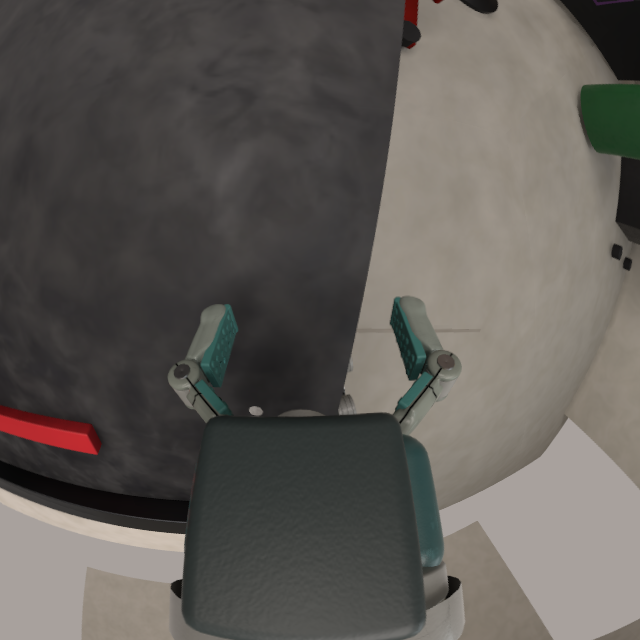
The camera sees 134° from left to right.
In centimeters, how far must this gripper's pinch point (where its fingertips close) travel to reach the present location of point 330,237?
6.0

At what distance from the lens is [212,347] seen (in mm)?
96

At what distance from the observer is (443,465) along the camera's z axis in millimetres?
2134

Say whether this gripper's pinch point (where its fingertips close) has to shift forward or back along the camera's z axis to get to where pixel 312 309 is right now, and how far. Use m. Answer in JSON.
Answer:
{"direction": "forward", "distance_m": 0.055}

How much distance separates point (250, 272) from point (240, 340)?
0.046 meters

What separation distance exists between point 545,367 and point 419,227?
213.6 centimetres

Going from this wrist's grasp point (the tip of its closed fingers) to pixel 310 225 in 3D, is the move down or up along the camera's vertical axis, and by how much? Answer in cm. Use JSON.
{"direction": "up", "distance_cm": 5.1}

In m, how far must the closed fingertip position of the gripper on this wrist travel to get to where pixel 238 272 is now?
0.060

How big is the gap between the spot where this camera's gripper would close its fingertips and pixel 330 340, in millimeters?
72

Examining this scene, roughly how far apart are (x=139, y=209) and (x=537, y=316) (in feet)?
7.434

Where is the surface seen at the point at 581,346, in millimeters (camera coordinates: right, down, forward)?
(3071, 311, 2157)

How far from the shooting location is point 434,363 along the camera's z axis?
86 millimetres

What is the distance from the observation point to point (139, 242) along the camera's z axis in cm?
12.9

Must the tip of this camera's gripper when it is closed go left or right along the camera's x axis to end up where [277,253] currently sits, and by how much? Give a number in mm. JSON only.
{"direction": "left", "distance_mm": 21}

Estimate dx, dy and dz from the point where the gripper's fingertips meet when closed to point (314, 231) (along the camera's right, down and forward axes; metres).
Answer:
(0.000, -0.048, 0.034)

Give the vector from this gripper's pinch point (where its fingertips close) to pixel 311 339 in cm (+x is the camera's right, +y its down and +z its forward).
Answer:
(-0.2, 1.7, 6.5)

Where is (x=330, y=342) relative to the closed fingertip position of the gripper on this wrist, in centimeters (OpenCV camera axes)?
(1.1, 1.9, 6.9)

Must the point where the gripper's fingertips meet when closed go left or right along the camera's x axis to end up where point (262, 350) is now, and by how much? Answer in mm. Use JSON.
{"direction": "left", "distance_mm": 35}

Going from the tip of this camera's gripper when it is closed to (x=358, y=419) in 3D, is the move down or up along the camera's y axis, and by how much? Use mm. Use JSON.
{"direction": "down", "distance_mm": 18}

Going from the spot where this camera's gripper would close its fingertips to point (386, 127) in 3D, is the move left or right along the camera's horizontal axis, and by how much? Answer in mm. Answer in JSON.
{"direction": "right", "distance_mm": 44}
